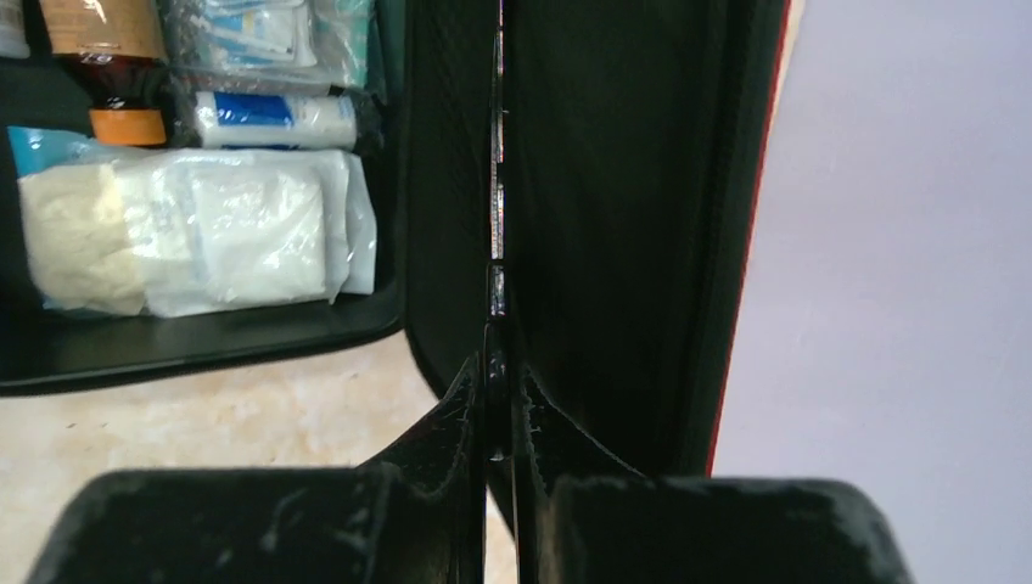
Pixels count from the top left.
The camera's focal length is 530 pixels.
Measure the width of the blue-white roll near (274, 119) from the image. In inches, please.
1.1 in

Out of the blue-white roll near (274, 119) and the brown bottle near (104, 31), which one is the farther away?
the blue-white roll

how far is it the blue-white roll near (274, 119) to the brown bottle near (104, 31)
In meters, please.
0.077 m

